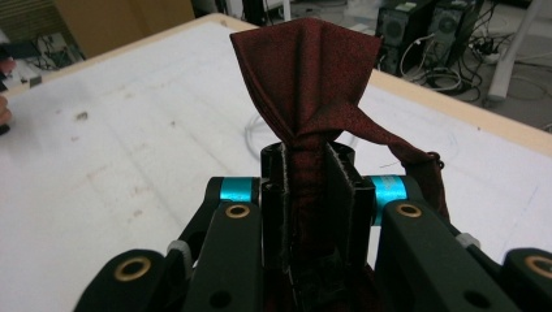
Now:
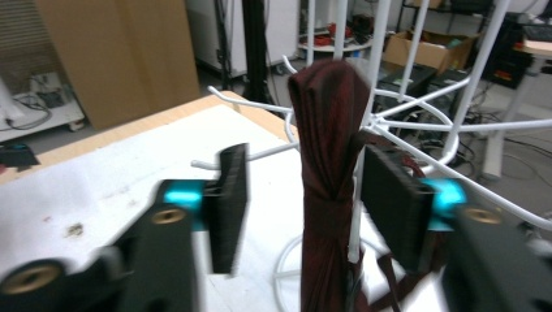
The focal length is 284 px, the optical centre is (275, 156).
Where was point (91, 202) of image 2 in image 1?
[94, 98]
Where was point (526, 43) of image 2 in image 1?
out of view
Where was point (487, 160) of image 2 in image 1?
[494, 83]
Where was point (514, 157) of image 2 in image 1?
[524, 79]
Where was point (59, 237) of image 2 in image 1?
[69, 121]
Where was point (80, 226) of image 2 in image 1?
[85, 114]
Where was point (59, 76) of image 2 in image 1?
[63, 36]
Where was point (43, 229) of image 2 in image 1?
[56, 117]
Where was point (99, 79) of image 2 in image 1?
[101, 34]
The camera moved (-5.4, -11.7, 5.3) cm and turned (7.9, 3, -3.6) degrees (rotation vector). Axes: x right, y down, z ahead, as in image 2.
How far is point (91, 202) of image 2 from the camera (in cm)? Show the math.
Same point in image 1: (94, 98)
Lens distortion: small
With the camera's turn undone = (94, 98) rotated by (-7.9, -3, 3.6) degrees = (79, 125)
Parallax in y = 125 − 202 = -77 px
Pixels from centre = 125 − 156 = -31 px
Depth = (focal length × move down − pixels from centre × move ahead) ÷ parallax = (284 × (-11.7) − (-31) × 5.3) ÷ (-77) = (-3322.8 − (-164.3)) ÷ (-77) = -3158.5 ÷ (-77) = 41.0 cm
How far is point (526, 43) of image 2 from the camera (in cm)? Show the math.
Same point in image 1: out of view, so can't triangulate
Estimated depth ≈ 100.8 cm
